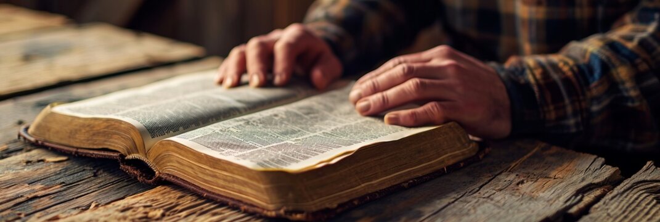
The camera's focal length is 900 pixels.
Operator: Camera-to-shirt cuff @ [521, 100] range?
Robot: Estimated at 0.902m.
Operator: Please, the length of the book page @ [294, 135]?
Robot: Around 0.240m long.
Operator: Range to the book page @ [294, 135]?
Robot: 0.811m, roughly.
